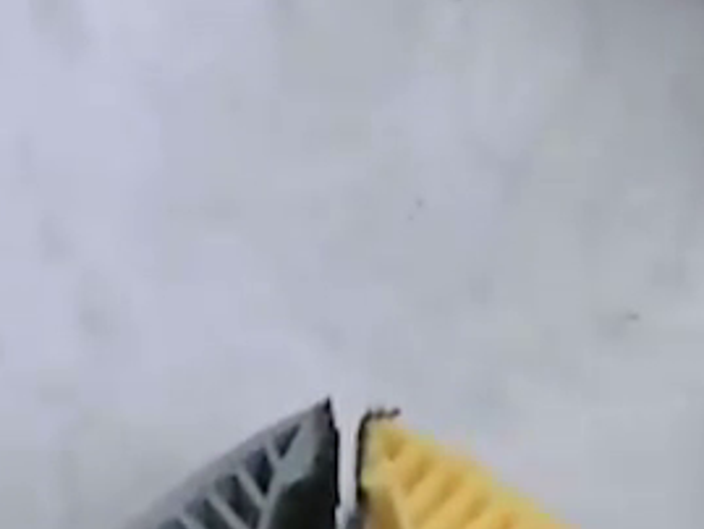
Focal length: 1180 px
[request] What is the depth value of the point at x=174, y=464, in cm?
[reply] 17.8 centimetres.
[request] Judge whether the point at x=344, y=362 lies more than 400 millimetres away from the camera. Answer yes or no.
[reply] No.
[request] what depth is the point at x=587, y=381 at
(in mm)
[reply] 167 millimetres.
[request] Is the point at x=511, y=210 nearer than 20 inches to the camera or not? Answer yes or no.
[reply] Yes.
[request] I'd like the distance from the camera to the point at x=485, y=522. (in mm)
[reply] 114 millimetres.
